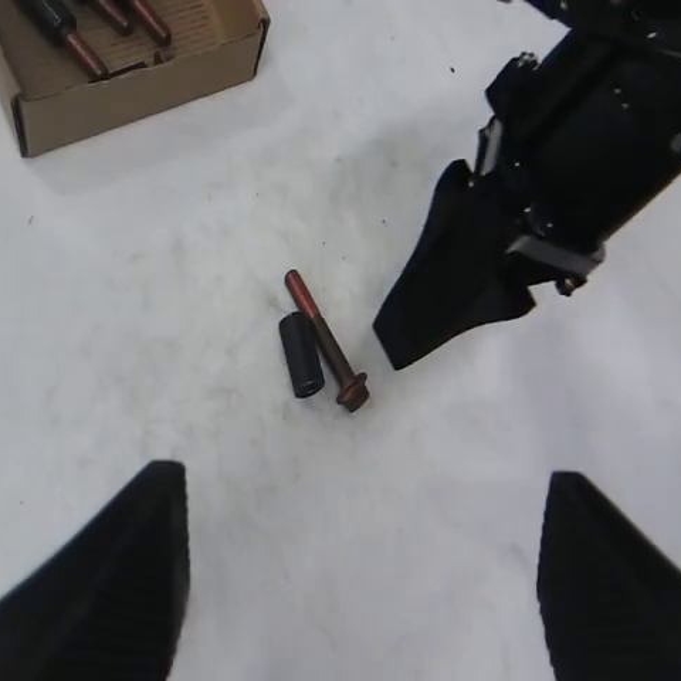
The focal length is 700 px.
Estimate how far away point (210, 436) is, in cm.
34.0
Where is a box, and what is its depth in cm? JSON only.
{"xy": [118, 88], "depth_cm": 35.8}
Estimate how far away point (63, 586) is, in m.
0.089
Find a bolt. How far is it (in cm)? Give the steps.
Position in the image: (324, 342)
Opposite edges: (304, 282), (360, 407)
Size in the image = sqrt((360 - 304)**2 + (407 - 282)**2) = 137 px
True size ~ 7.3 cm
Distance = focal length * true size / size in the image = 700 * 7.3 / 137 = 37.3 cm
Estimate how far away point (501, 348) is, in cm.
40.7
